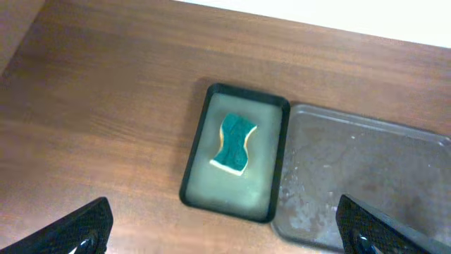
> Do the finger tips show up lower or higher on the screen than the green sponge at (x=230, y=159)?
Lower.
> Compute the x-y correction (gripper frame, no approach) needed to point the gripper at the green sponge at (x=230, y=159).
Right by 0.9 centimetres / down by 19.2 centimetres.
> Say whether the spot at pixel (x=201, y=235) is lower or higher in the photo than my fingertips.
Lower.
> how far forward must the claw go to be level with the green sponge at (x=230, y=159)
32.0 centimetres.
